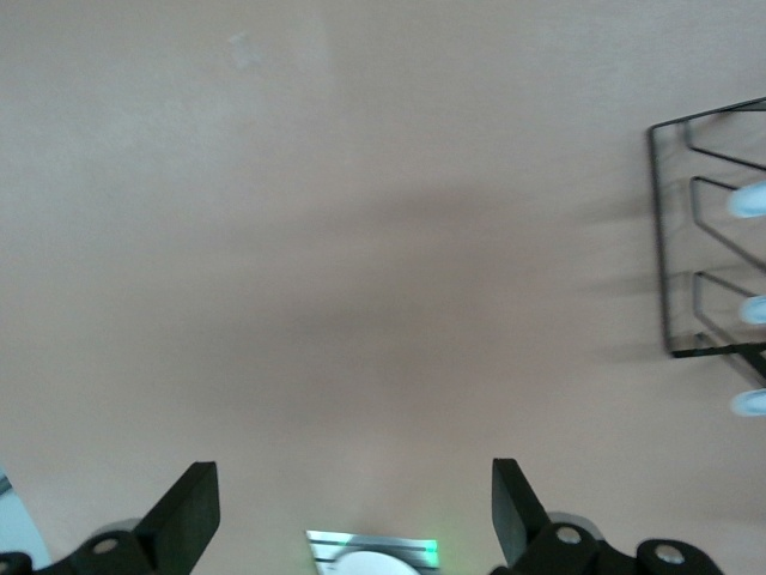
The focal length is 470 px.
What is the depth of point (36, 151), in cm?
56.4
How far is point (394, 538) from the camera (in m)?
0.662
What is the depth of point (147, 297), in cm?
60.7
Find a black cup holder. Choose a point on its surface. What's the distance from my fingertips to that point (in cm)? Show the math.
Where the fingertips would meet: pixel (357, 468), depth ≈ 16.4 cm
Black cup holder: pixel (701, 240), depth ≈ 42.0 cm
Forward = object depth − fingertip depth = 42.0 − 16.4 = 25.6 cm
Right of the fingertips ≈ 29.8 cm
Down from the fingertips ≈ -11.0 cm
Distance = √(forward² + right² + down²) = √(25.6² + 29.8² + (-11.0)²) = 40.8 cm
